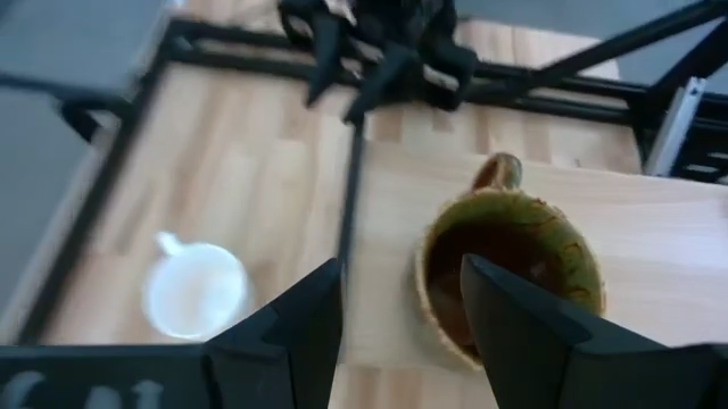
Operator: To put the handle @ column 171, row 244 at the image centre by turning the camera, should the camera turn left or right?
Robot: left
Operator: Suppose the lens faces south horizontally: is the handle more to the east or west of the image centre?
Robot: east
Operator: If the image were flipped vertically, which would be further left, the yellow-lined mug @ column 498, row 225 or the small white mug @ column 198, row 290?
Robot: the small white mug
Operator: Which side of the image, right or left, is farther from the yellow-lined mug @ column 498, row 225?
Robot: left
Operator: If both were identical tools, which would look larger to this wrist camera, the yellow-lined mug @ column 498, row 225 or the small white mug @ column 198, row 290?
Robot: the yellow-lined mug
